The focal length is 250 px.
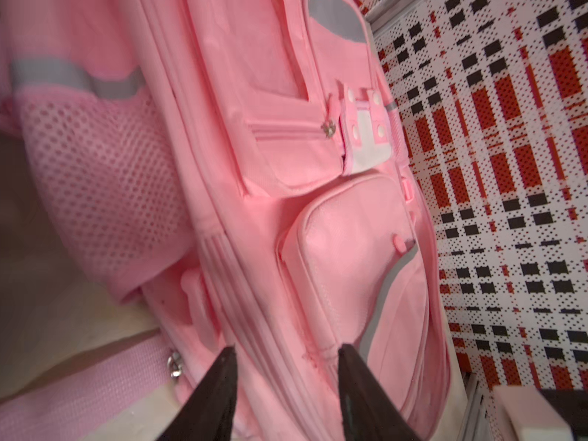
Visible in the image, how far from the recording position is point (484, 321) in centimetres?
51.6

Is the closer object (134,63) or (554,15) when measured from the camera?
(134,63)

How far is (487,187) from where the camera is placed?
0.479m

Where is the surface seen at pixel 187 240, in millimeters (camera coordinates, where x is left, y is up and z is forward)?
(46, -8, 104)

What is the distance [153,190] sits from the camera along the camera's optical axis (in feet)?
0.324

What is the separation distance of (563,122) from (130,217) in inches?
23.47

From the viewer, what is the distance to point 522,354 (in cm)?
48.5

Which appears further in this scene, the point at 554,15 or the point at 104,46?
the point at 554,15

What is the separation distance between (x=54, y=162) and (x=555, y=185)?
2.012 feet

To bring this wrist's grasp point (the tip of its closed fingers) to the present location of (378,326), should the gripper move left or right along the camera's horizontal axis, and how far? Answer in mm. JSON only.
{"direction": "right", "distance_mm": 65}

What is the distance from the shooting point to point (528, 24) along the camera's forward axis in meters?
0.411

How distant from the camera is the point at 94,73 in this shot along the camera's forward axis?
0.093 meters

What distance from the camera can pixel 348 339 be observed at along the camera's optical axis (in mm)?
154

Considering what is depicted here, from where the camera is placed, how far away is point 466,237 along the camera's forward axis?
1.685 feet

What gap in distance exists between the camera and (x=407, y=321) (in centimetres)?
23.0

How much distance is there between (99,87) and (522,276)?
2.082ft

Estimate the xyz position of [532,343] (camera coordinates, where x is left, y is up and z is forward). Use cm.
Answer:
(-43.7, -21.2, 47.3)

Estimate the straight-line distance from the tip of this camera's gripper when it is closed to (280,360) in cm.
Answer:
2.2

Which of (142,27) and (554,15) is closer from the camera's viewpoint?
(142,27)

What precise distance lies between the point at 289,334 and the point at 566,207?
1.769 feet

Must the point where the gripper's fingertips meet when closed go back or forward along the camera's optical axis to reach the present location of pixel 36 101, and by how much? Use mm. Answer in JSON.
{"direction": "back", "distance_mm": 19}

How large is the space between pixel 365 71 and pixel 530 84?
356mm

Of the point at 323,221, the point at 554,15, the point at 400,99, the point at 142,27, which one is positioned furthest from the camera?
the point at 400,99

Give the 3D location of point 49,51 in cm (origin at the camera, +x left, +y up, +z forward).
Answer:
(8.5, 5.5, 8.2)

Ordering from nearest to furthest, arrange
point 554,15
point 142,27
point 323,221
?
1. point 142,27
2. point 323,221
3. point 554,15

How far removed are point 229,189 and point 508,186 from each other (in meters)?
0.545

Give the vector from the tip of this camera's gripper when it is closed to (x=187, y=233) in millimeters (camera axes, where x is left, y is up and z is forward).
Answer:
(42, 44, 8)
